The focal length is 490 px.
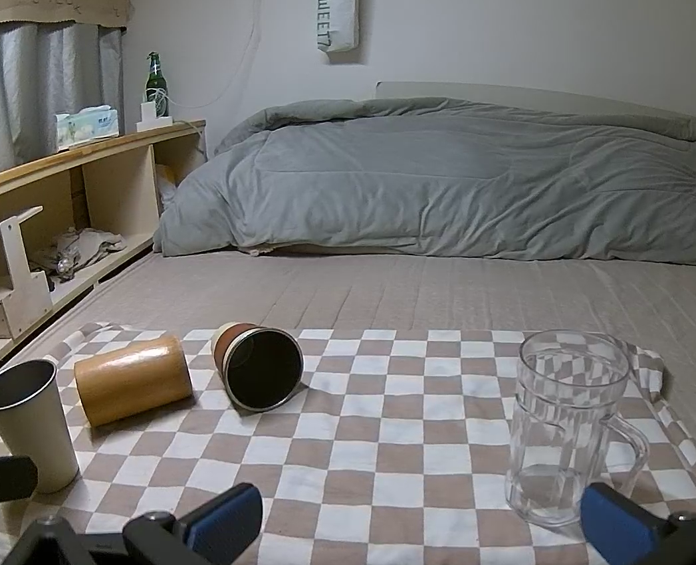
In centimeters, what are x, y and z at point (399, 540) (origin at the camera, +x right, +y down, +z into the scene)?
(3.3, 18.2, 31.6)

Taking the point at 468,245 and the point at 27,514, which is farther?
the point at 468,245

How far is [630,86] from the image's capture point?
1291 mm

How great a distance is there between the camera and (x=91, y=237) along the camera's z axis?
111.0cm

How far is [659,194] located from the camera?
3.531 feet

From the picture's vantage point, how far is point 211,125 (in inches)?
60.81

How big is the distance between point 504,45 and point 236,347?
1.299m

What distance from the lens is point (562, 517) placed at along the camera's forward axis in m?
0.309

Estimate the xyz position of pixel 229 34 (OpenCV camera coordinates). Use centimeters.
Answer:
(-40.2, -80.7, 143.1)

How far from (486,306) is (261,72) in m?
1.075

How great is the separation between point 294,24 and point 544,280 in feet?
3.545

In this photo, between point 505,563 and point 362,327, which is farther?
point 362,327

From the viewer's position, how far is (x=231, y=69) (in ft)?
4.835

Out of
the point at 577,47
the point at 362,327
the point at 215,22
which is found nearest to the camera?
the point at 362,327

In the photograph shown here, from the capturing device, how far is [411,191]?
1152mm

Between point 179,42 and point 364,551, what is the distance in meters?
1.632

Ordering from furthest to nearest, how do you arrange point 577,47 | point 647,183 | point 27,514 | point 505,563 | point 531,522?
point 577,47 > point 647,183 > point 27,514 > point 531,522 > point 505,563

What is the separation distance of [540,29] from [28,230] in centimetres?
150.3

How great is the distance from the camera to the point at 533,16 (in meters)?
1.281

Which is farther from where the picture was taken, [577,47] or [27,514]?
[577,47]

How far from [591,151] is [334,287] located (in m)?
0.789

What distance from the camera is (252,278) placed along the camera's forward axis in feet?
3.478

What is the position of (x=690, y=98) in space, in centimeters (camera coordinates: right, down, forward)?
(105.6, -65.7, 124.9)
